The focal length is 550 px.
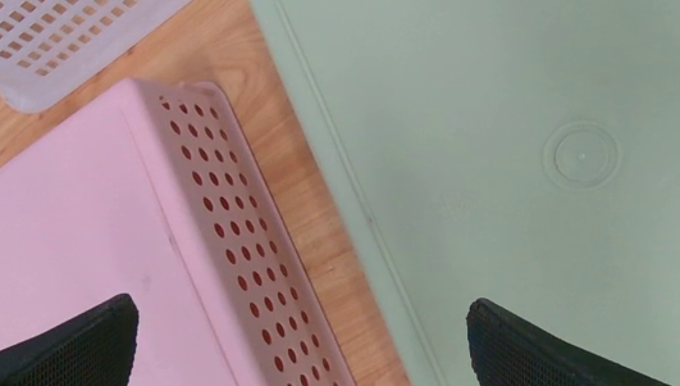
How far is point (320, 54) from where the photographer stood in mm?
244

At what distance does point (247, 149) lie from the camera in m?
0.344

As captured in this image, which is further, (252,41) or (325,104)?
(252,41)

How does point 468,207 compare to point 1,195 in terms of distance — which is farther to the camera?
point 1,195

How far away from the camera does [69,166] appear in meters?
0.284

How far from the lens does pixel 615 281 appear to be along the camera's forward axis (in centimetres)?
20.6

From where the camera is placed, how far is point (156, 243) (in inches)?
10.47

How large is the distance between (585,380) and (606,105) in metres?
0.146

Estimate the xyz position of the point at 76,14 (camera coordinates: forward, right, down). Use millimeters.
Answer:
(345, -167, -112)

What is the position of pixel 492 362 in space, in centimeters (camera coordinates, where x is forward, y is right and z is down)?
(12.9, 3.6, 4.0)

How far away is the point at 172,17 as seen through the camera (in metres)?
0.364

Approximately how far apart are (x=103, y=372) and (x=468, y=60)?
174mm

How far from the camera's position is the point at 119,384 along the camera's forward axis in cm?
12.8

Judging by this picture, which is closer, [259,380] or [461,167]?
[461,167]

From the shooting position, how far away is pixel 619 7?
0.684ft

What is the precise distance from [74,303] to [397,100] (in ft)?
0.645

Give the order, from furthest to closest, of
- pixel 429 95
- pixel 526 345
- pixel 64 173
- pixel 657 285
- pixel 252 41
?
1. pixel 252 41
2. pixel 64 173
3. pixel 429 95
4. pixel 657 285
5. pixel 526 345

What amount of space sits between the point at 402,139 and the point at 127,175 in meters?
0.139

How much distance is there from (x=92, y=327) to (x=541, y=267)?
16.4 cm

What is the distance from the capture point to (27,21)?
33.5 cm

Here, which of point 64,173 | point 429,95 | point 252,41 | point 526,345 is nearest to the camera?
point 526,345

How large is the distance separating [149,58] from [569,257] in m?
0.290

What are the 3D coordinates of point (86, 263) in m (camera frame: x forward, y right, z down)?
(0.279, -0.133, 0.037)
